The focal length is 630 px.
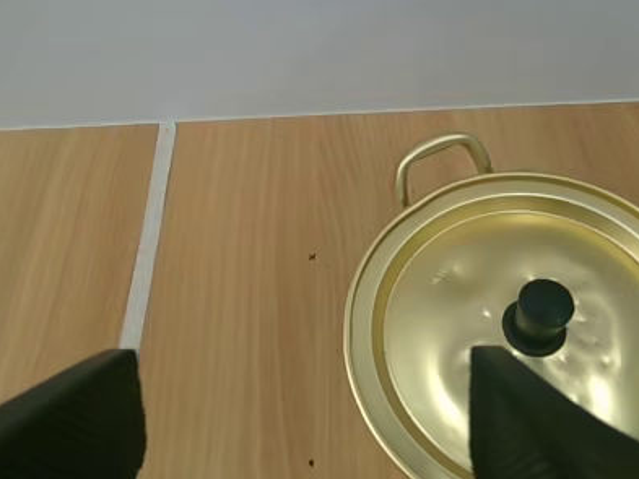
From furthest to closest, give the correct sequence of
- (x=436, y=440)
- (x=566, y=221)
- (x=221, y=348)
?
(x=221, y=348), (x=566, y=221), (x=436, y=440)

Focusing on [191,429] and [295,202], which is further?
[295,202]

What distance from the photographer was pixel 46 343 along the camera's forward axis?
0.383 metres

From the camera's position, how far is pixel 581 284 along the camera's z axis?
28.3 centimetres

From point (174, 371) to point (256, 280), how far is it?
2.75 inches

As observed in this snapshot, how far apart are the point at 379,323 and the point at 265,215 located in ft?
0.488

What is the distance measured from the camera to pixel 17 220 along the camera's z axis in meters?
0.434

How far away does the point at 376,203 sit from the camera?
409 mm

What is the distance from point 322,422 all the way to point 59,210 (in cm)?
23.1

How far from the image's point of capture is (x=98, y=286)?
40.0 centimetres

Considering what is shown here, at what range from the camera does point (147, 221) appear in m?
0.422

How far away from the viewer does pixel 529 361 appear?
0.263 meters

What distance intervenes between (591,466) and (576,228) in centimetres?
25.5

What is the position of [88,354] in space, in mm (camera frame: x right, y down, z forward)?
(-132, 66, 377)

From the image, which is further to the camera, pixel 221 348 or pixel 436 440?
pixel 221 348

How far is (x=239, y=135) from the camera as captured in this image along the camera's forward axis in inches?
17.84

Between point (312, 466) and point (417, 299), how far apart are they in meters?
0.107

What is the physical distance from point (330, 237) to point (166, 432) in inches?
5.76

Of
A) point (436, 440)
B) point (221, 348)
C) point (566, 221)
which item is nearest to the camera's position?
point (436, 440)

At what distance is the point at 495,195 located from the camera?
312 millimetres

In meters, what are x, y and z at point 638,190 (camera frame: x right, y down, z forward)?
(0.206, -0.032, 0.391)

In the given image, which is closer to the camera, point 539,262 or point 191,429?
point 539,262

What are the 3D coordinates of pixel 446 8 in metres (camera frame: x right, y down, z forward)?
(0.076, -0.139, 0.370)
